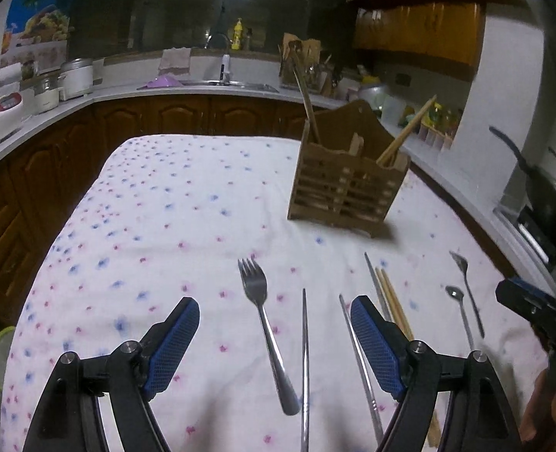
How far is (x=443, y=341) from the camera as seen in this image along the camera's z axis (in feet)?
0.688

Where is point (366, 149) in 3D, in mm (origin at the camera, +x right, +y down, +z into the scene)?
(132, -115, 325)

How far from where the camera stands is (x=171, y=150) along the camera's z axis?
1.529 feet

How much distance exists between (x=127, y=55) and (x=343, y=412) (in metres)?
2.092

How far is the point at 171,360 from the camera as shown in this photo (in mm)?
75

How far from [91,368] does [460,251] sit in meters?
0.524

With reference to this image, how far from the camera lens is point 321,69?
1354mm

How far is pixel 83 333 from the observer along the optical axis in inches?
5.81

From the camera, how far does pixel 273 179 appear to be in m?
0.425

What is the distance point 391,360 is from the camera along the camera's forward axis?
0.067 meters

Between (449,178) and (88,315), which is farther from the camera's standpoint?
(449,178)

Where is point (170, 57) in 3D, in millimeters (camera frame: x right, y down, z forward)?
(-744, -1200, 1244)

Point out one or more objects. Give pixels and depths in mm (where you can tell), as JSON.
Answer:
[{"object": "metal fork", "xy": [265, 326], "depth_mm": 204}, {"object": "metal chopstick", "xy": [304, 369], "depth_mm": 176}, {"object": "kitchen counter", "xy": [92, 97], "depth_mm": 904}, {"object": "wooden slatted utensil holder", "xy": [346, 183], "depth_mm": 301}, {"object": "black wok", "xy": [551, 203]}]

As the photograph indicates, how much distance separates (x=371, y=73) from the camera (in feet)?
5.311

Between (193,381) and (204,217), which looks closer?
(193,381)

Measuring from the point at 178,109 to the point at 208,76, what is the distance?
0.562 metres

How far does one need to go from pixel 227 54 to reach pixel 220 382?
171.3 centimetres

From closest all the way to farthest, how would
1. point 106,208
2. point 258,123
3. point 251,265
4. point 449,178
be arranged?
point 251,265 < point 106,208 < point 449,178 < point 258,123
